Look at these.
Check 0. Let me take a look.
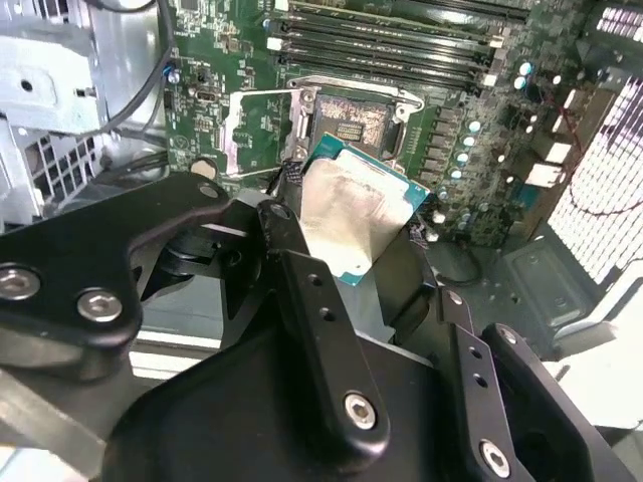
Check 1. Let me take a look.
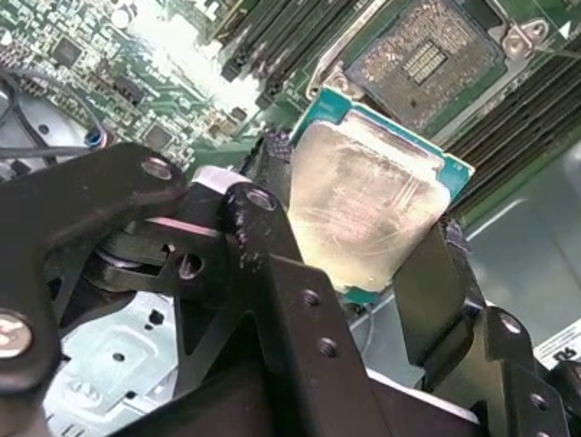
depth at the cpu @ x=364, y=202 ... 0.15 metres.
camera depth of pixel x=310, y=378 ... 0.07 metres.
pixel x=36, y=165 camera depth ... 0.33 metres.
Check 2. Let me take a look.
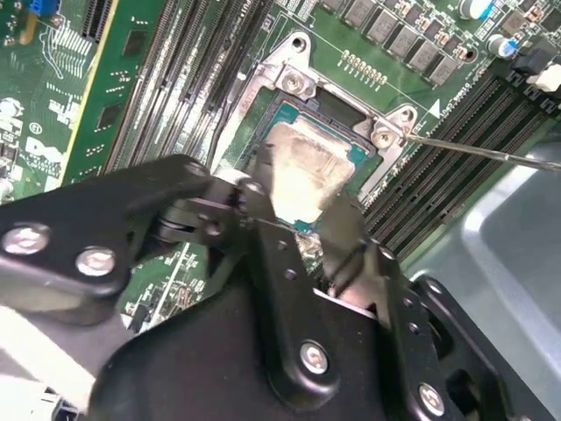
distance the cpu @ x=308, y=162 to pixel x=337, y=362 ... 0.10 metres.
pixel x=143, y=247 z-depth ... 0.09 metres.
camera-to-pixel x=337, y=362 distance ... 0.06 metres.
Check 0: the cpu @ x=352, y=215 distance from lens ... 0.15 metres.
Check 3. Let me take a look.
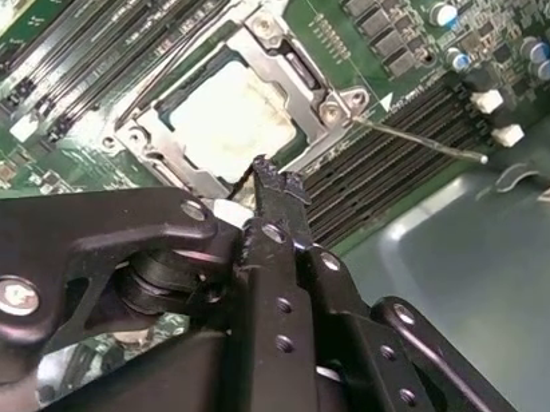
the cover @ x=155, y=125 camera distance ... 0.22 metres.
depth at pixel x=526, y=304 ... 0.19 metres.
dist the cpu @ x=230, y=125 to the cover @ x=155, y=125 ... 0.03 metres.
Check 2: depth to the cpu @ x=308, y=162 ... 0.15 metres.
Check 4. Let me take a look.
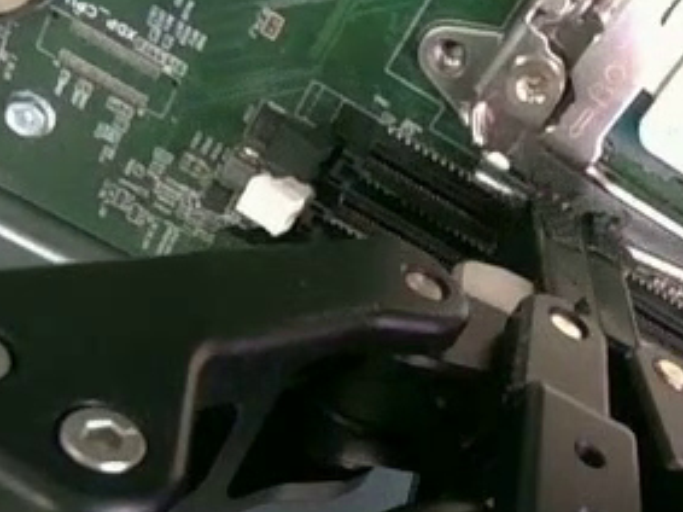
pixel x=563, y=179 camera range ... 0.15 metres.
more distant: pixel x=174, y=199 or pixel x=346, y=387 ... Pixel x=174, y=199.
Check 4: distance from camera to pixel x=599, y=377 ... 0.11 metres.
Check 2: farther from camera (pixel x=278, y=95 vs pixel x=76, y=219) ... Pixel x=278, y=95.
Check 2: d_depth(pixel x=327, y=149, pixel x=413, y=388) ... 0.09 metres.
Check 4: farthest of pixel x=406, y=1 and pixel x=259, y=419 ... Pixel x=406, y=1.
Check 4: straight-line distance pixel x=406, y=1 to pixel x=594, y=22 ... 0.03 metres.
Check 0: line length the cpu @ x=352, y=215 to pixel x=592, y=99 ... 0.24 metres.
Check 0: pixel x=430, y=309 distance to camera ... 0.11 metres.
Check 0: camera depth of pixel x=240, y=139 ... 0.32 metres.
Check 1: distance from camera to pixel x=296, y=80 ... 0.29 metres.
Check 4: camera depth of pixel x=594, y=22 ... 0.14 metres.
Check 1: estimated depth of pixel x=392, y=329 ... 0.33 metres.
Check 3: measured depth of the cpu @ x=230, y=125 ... 0.22 metres.
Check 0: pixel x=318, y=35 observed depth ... 0.27 metres.
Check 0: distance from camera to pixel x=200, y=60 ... 0.28 metres.
